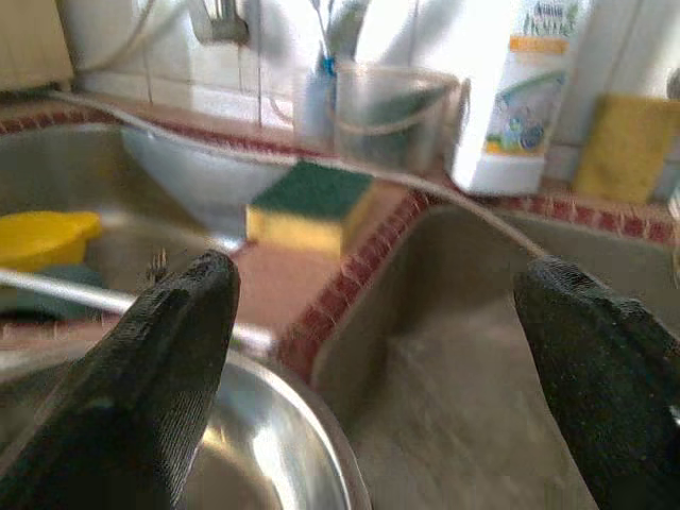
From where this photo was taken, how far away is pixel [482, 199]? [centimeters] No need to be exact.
Looks like 39 cm.

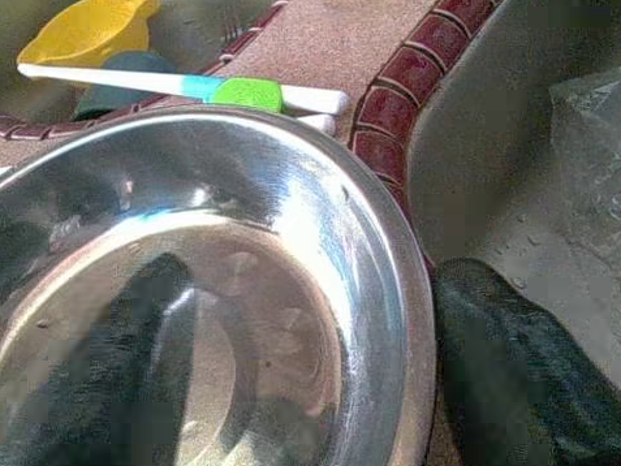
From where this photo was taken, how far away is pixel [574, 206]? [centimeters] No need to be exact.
Looks like 29 cm.

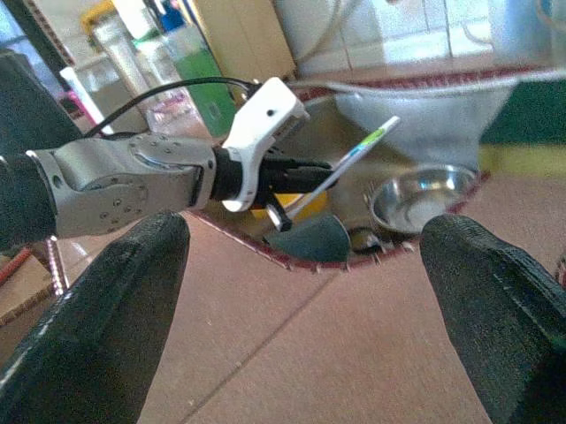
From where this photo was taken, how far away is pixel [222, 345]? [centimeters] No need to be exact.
Looks like 22 cm.

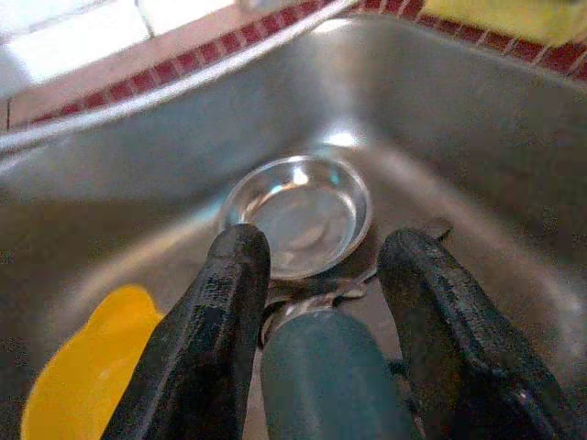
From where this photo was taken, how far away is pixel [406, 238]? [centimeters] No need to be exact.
Looks like 9 cm.

